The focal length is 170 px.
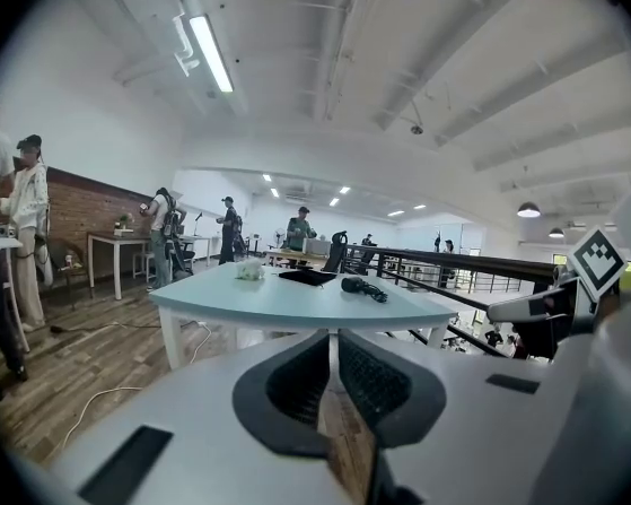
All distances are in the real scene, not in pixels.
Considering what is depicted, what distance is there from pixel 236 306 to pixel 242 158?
10.421 ft

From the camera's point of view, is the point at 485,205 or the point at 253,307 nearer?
the point at 253,307

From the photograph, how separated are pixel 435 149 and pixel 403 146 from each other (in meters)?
0.89

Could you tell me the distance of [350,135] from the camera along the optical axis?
113.86 inches

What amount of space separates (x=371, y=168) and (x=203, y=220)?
13.946 feet

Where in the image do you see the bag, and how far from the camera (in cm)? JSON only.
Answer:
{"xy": [306, 277], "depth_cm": 97.9}

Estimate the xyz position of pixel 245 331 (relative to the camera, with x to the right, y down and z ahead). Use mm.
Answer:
(-698, 779, 1561)

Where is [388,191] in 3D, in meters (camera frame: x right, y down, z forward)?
(1.449, -1.221, 3.089)

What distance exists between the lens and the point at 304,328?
505 millimetres

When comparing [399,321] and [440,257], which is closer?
[399,321]

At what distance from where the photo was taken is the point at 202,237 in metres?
3.80

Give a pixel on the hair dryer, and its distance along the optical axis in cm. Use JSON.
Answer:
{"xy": [357, 287], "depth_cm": 79.8}

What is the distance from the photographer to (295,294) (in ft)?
2.31

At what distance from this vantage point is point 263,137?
2.81m

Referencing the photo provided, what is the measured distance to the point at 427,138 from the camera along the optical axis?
117.32 inches

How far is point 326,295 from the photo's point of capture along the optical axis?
738 millimetres

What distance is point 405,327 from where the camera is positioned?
1.816 ft

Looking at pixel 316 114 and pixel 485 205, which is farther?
pixel 485 205

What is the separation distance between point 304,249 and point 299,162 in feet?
5.27
